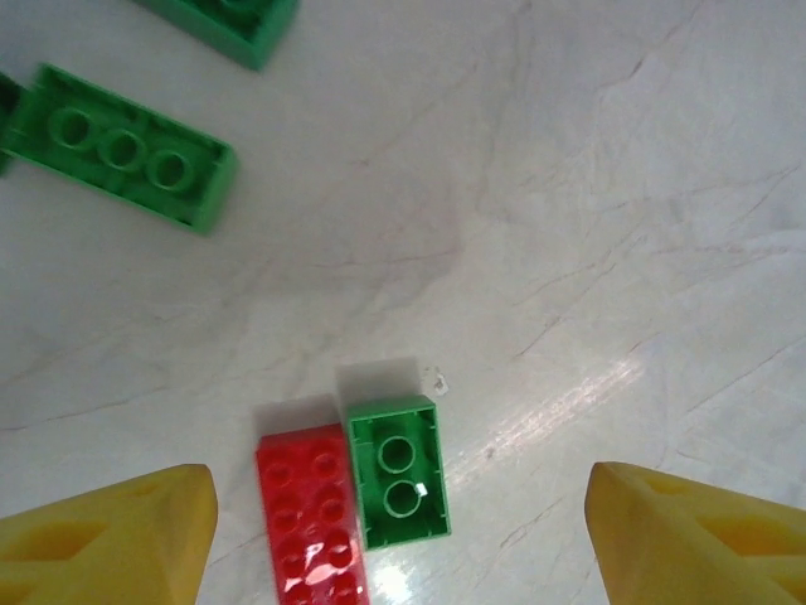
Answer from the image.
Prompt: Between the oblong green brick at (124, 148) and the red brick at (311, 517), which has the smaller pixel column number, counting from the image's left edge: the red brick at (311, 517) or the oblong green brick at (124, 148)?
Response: the oblong green brick

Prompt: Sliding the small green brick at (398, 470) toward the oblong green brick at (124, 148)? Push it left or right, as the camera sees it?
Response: left

